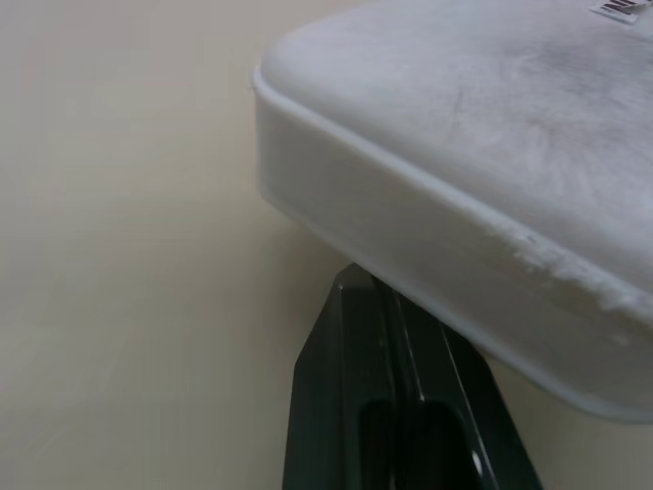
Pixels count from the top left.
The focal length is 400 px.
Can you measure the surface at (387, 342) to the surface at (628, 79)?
Roughly 6.6 centimeters.
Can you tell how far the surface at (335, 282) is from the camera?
Looks like 7.0 centimeters.
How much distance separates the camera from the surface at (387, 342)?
Looks like 6.2 centimeters.
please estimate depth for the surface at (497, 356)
It's 6.2 centimeters away.
